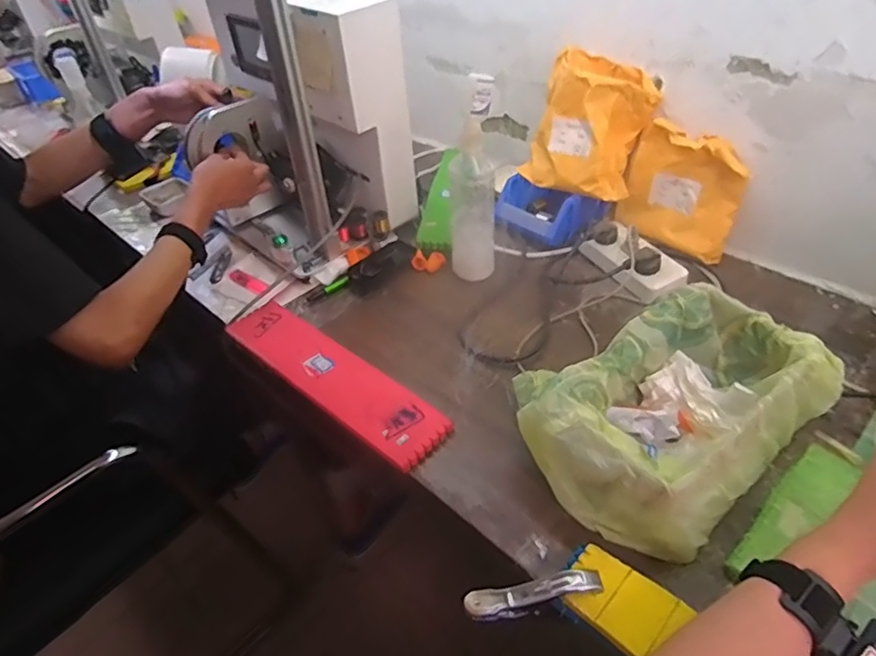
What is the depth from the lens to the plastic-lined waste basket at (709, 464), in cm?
58.2
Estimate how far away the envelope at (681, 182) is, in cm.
83.4
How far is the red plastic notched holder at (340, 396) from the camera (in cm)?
71.8
